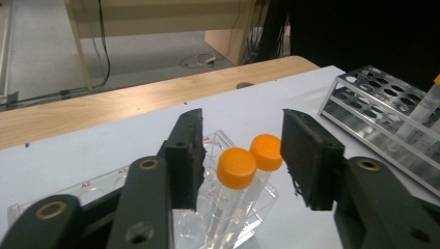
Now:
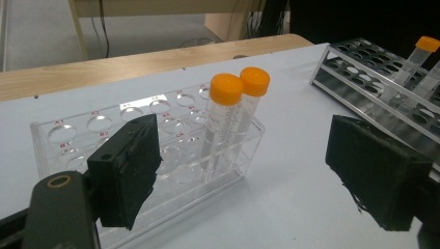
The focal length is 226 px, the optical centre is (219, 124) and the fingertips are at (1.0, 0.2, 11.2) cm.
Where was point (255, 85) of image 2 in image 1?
[269, 160]
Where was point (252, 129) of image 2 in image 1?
[265, 195]
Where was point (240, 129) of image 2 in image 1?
[251, 196]
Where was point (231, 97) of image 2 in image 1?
[243, 180]
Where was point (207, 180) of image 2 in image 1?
[213, 245]
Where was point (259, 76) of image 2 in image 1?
[273, 146]
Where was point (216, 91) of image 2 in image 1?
[225, 174]
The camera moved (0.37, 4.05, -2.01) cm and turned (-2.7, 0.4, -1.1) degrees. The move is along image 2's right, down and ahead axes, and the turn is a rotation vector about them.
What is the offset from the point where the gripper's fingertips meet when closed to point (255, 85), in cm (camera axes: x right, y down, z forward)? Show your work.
Same point in image 1: (269, 160)
Lens distortion: small
With the camera's turn undone = (269, 160) rotated by (2.7, -0.4, 1.1) degrees = (266, 150)
Disparity in y = 150 − 85 = 65 px
Pixels from centre = 150 − 124 = 26 px
Depth = (focal length × move down − pixels from centre × move ahead) ÷ disparity = (226 × 4.05 − 26 × (-2.01)) ÷ 65 = (915.3 − (-52.26)) ÷ 65 = 967.56 ÷ 65 = 14.9 cm
Right of the camera = (x − centre x) × depth ÷ focal length = (255 − 219) × 14.9 ÷ 226 = 2.4 cm
Down from the camera = (y − centre y) × depth ÷ focal length = (85 − 124) × 14.9 ÷ 226 = -2.6 cm
From the fingertips = (right, down, depth) − fingertips = (2.4, -2.6, 14.9) − (1.0, 0.2, 11.2) = (1.4, -2.8, 3.7) cm
Between the fingers? no
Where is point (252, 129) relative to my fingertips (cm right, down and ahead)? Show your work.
Same point in image 1: (265, 195)
Lens distortion: small
With the camera's turn undone = (265, 195) rotated by (2.7, -0.4, 1.1) degrees = (261, 184)
Disparity in y = 184 − 129 = 55 px
Pixels from centre = 184 − 124 = 60 px
Depth = (focal length × move down − pixels from centre × move ahead) ÷ disparity = (226 × 4.05 − 60 × (-2.01)) ÷ 55 = (915.3 − (-120.6)) ÷ 55 = 1035.9 ÷ 55 = 18.8 cm
Right of the camera = (x − centre x) × depth ÷ focal length = (252 − 219) × 18.8 ÷ 226 = 2.7 cm
Down from the camera = (y − centre y) × depth ÷ focal length = (129 − 124) × 18.8 ÷ 226 = 0.4 cm
From the fingertips = (right, down, depth) − fingertips = (2.7, 0.4, 18.8) − (1.0, 0.2, 11.2) = (1.7, 0.2, 7.6) cm
Between the fingers? no
